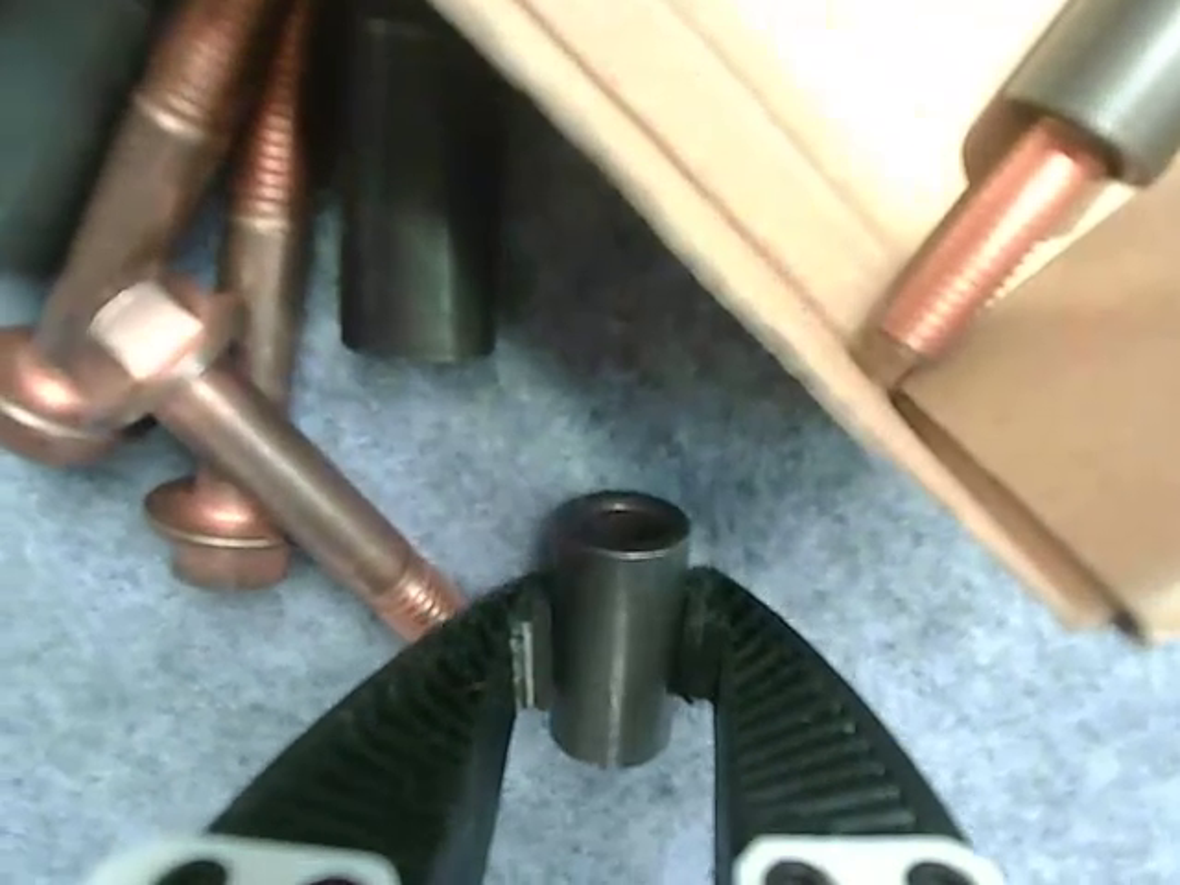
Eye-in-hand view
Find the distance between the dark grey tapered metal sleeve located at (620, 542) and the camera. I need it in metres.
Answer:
0.102 m
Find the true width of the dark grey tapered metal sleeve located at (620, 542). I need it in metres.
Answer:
0.016 m
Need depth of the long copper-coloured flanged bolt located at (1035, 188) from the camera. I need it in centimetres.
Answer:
8.7 cm
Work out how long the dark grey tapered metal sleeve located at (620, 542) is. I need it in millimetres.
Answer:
36 mm
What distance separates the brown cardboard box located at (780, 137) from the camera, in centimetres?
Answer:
9.6 cm
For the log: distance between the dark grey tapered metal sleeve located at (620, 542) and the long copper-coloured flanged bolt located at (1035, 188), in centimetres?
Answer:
6.0 cm
